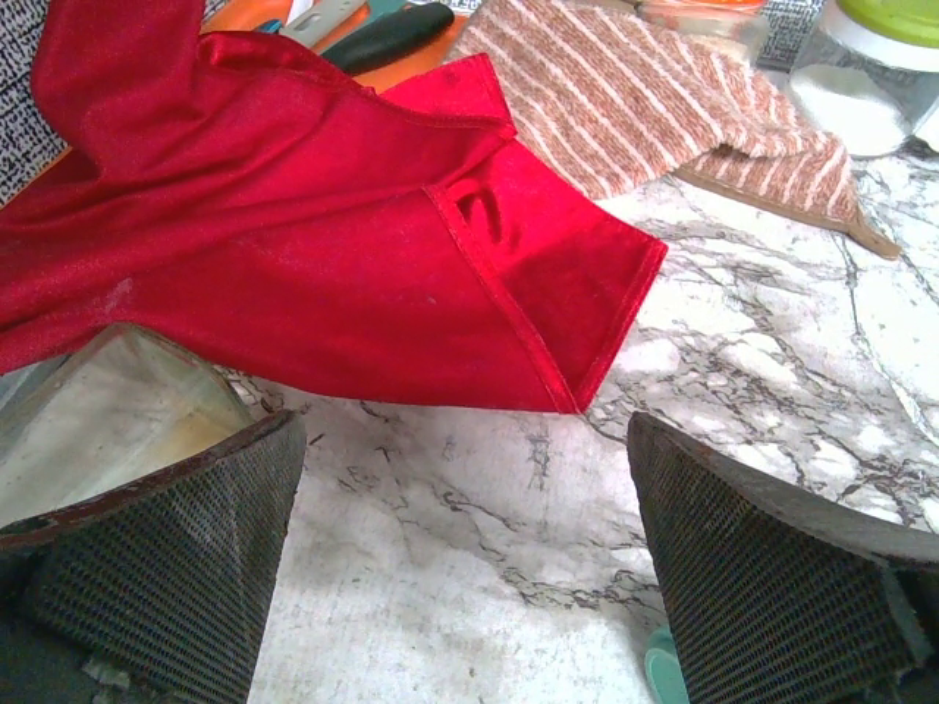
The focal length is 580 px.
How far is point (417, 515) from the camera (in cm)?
21.6
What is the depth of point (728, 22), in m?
0.351
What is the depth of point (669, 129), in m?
0.300
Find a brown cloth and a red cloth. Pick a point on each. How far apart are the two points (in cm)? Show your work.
Brown cloth: pixel (618, 99), depth ≈ 30.9 cm
Red cloth: pixel (330, 238), depth ≈ 22.5 cm
Offset in the image plane ≈ 16.3 cm
Depth offset = 30.9 - 22.5 = 8.4 cm
Distance = √(offset in the image plane² + depth offset²) = √(16.3² + 8.4²) = 18.3 cm
